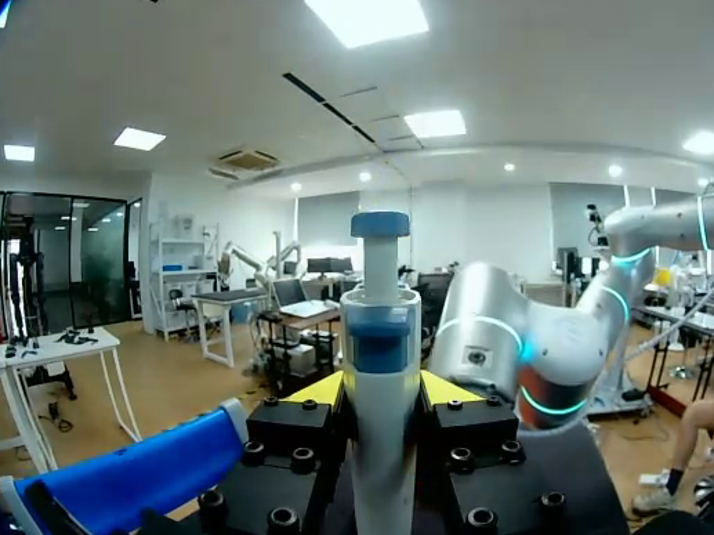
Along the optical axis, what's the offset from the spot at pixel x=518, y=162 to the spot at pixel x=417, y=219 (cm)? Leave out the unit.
171
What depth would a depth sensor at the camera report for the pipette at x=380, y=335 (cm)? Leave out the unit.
10
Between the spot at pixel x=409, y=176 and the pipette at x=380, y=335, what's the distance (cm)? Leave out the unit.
498
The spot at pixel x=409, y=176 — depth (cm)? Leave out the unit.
475
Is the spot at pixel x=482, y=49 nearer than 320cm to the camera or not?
Yes.
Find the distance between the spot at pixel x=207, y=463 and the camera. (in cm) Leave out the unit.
21
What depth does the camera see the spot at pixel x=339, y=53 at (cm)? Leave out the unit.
173
